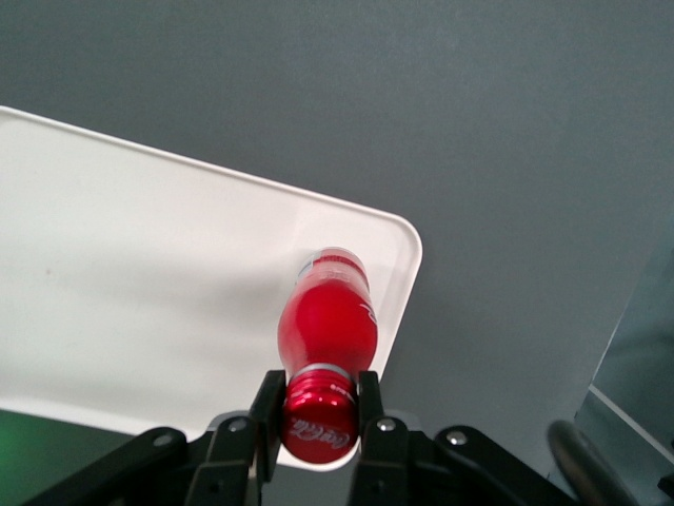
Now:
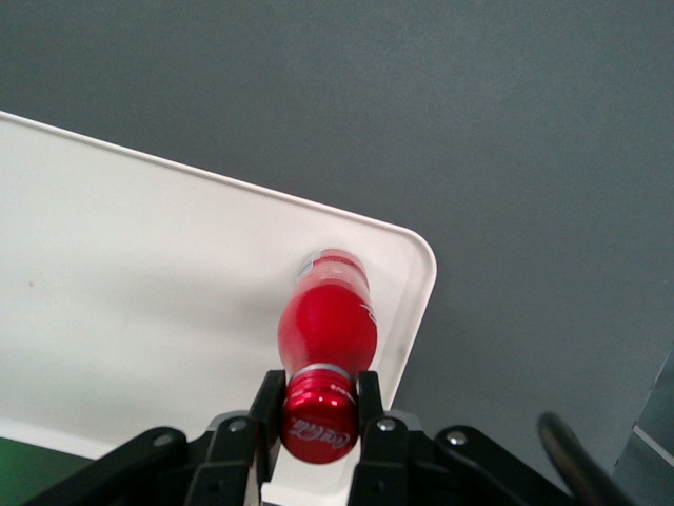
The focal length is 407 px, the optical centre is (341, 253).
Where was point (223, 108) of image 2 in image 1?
[227, 106]
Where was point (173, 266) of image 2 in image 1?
[182, 253]
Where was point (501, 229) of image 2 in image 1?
[479, 215]
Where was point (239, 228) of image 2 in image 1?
[243, 217]
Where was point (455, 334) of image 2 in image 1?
[438, 309]
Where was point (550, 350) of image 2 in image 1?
[521, 321]
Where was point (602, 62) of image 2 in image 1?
[566, 67]
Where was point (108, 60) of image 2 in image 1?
[118, 61]
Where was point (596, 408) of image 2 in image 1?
[560, 371]
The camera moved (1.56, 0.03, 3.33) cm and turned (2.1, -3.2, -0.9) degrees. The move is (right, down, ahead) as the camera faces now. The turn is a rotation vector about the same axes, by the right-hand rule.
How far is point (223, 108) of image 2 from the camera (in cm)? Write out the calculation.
Same point in image 1: (227, 106)
Lens distortion: small
Corrected for the turn = (227, 106) rotated by (-2.1, 3.2, 0.9) degrees = (255, 123)
Parallax in x = 255 - 223 = 32 px
Pixels from centre = 255 - 341 = -86 px
Depth = (focal length * move right - pixels from centre * move ahead) / parallax = (407 * 1.56 - (-86) * 3.33) / 32 = (634.92 - (-286.38)) / 32 = 921.3 / 32 = 28.8 cm
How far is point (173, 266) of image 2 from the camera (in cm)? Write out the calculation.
Same point in image 1: (182, 253)
Lens distortion: small
Corrected for the turn = (182, 253) rotated by (-2.1, 3.2, 0.9) degrees = (207, 266)
Parallax in x = 207 - 173 = 34 px
Pixels from centre = 207 - 341 = -134 px
Depth = (focal length * move right - pixels from centre * move ahead) / parallax = (407 * 1.56 - (-134) * 3.33) / 34 = (634.92 - (-446.22)) / 34 = 1081.14 / 34 = 31.8 cm
